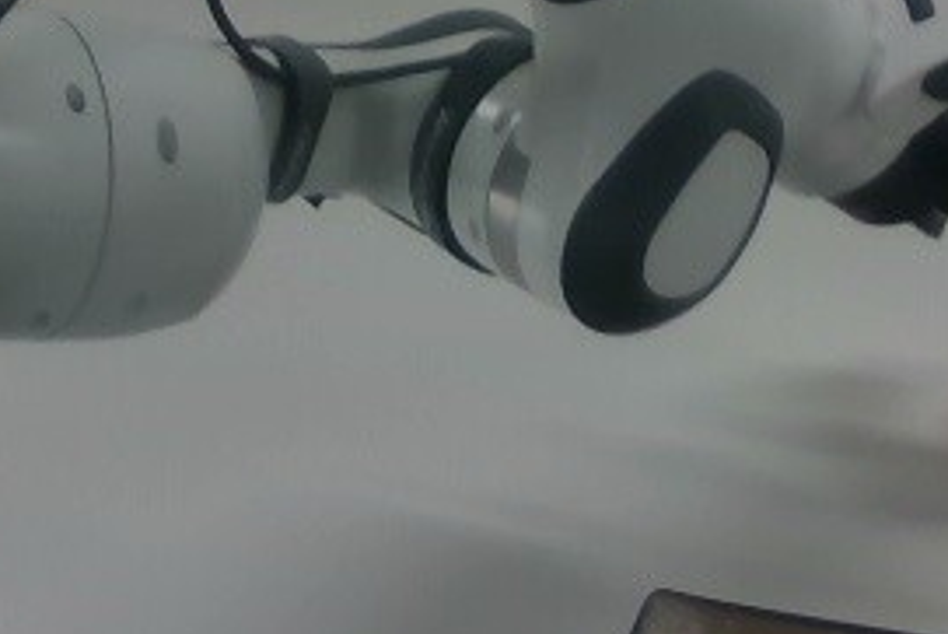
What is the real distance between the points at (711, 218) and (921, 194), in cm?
15.1
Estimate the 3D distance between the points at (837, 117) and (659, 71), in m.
0.10
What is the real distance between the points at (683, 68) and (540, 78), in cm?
5.5
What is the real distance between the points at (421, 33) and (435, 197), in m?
0.08
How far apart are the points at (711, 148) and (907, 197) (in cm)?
15.9
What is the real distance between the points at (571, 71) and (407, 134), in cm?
9.8
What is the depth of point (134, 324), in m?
0.69
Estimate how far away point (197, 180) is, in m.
0.67
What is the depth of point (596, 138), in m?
0.80
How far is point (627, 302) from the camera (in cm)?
81.8
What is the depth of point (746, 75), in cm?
81.8
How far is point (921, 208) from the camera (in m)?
0.93
